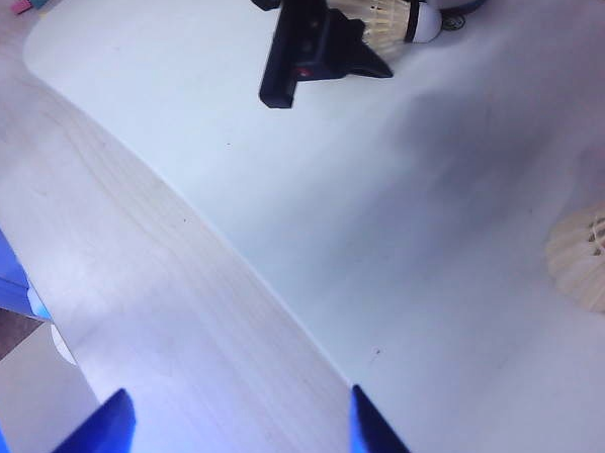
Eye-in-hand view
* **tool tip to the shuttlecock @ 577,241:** 23 cm
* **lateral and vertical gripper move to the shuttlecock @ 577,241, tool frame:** 16 cm right, 6 cm down
